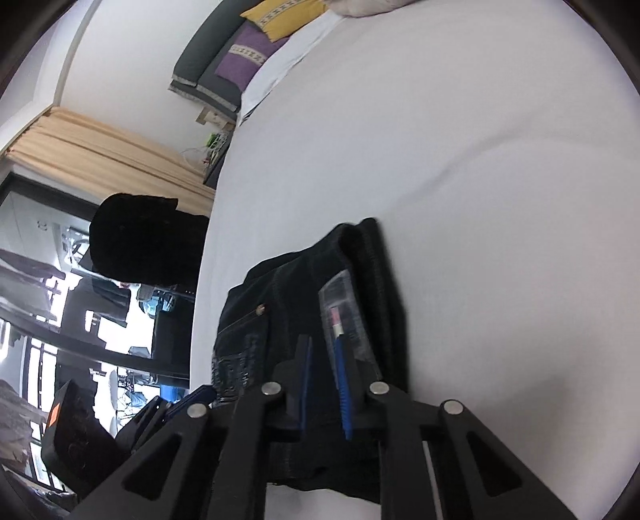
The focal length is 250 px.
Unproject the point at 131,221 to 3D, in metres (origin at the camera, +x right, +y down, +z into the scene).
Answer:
(-1.234, -0.371, 1.255)

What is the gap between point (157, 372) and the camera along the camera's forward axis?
1.27 metres

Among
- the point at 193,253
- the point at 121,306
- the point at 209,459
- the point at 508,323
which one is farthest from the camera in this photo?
the point at 121,306

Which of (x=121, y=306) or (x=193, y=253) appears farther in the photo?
(x=121, y=306)

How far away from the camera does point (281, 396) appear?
0.08 m

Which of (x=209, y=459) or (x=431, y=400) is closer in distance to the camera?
(x=209, y=459)

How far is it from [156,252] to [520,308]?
1754 mm

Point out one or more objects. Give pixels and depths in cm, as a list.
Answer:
- label (343, 315): 17.1 cm

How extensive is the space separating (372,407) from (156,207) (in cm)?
182.5

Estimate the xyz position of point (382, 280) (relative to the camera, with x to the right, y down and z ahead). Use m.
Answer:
(0.046, 0.002, 0.171)

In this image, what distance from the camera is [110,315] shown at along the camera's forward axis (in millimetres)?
2026

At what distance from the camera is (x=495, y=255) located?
0.398 ft

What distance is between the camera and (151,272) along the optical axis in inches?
54.13

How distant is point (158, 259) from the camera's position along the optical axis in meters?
1.39

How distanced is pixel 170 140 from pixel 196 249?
1416 mm

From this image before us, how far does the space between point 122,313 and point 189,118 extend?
86.84 inches

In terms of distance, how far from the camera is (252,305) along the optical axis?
269 mm

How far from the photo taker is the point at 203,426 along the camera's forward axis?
0.06 metres
